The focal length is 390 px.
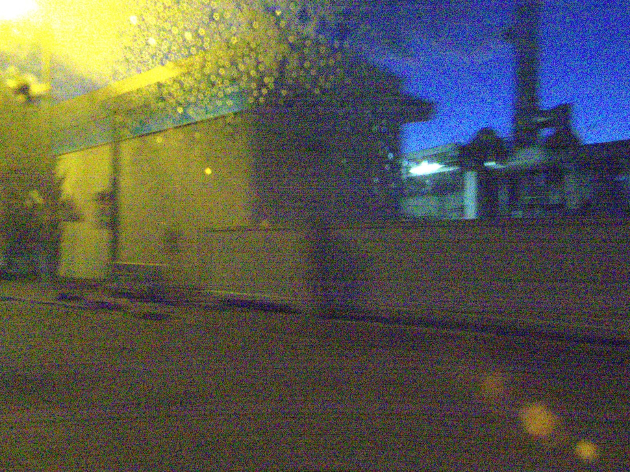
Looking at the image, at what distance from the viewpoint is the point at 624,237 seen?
609cm

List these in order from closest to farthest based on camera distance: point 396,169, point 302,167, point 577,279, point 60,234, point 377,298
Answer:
point 577,279, point 377,298, point 302,167, point 396,169, point 60,234

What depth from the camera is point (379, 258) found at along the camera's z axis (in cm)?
818

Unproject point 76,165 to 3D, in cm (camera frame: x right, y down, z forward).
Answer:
(-1110, -316, 1809)

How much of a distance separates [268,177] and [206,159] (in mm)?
3132

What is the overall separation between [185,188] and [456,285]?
10.4 metres

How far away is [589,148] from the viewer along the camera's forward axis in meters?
19.9

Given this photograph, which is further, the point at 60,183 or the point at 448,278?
the point at 60,183

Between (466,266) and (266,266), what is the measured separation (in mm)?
4782

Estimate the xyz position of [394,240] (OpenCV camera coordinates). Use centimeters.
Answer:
(165, 9, 804)

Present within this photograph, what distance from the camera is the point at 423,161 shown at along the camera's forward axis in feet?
84.0

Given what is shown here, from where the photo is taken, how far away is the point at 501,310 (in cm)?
693

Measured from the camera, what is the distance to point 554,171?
2408cm

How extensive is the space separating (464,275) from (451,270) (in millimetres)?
253

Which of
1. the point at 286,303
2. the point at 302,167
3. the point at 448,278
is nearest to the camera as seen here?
the point at 448,278

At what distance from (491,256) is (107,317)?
26.3 feet

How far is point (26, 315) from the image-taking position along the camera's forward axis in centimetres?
860

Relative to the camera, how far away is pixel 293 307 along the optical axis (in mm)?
10026

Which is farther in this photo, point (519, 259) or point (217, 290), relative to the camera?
point (217, 290)

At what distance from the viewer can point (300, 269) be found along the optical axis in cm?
893

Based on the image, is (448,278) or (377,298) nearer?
(448,278)

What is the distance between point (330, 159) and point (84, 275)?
41.1 feet

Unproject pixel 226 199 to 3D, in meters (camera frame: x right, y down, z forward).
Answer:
(-2.97, -1.18, 13.04)
